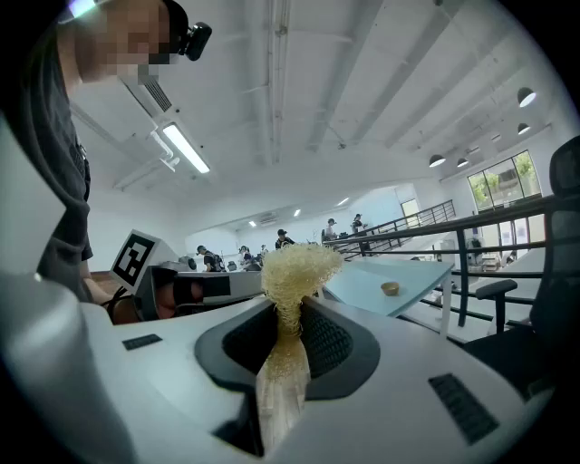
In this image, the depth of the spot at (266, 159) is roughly 10.6 ft.
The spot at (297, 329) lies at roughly 0.3 ft from the camera.
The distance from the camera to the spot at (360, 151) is 12.7 ft.
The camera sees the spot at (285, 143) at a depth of 10.2 ft.
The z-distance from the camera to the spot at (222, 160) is 9.6 ft.
